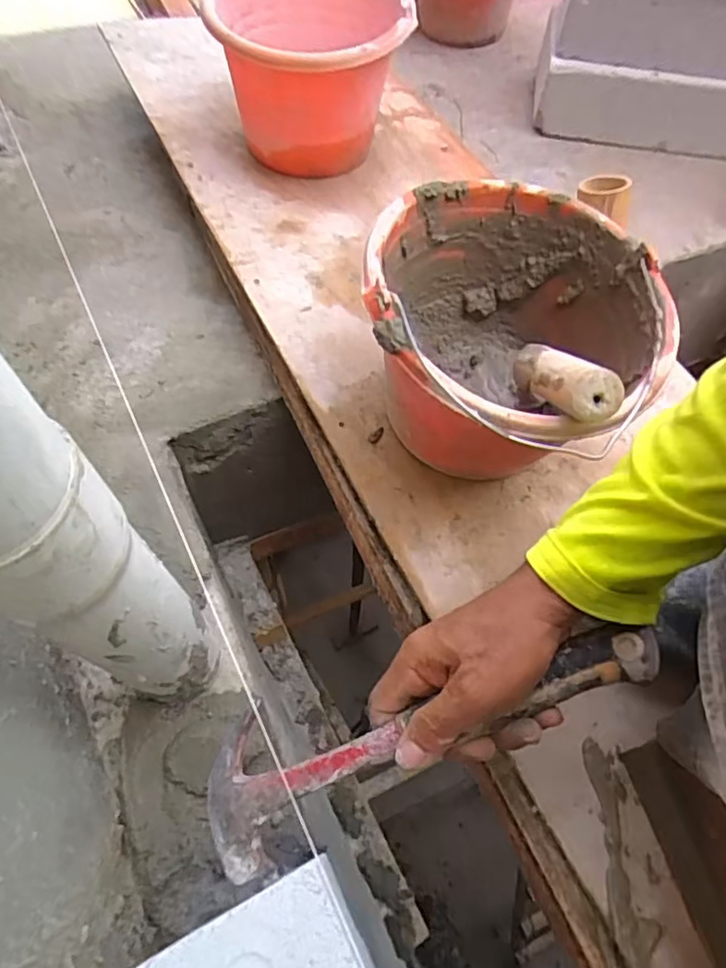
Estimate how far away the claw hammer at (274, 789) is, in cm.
34.2
